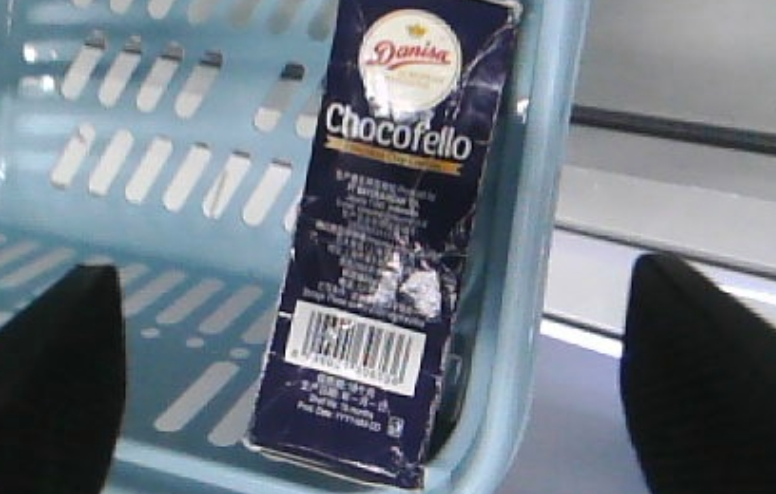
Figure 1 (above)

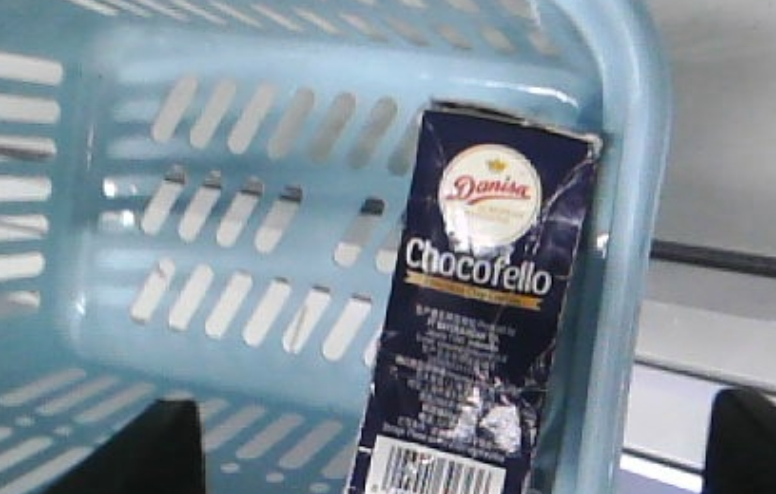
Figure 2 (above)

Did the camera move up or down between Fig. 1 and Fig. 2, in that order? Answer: Up
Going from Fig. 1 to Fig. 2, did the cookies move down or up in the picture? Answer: Down
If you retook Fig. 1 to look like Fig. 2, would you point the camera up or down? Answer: Up
